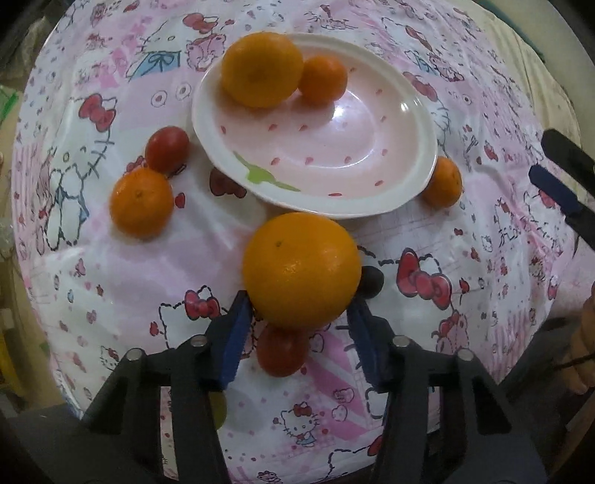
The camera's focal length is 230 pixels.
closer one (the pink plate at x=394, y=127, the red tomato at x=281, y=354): the red tomato
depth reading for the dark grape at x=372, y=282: 14.5cm
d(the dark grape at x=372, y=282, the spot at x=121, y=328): 16.8cm
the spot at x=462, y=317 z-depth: 14.7cm
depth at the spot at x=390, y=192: 14.8cm
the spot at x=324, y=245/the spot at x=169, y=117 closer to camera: the spot at x=324, y=245
